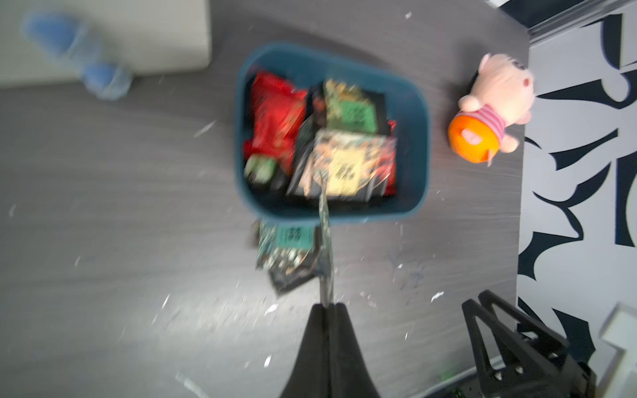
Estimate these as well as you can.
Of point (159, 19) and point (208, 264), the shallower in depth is point (159, 19).
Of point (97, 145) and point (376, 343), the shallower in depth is point (97, 145).
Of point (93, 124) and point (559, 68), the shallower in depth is point (93, 124).
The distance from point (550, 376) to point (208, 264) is 32.3 cm.
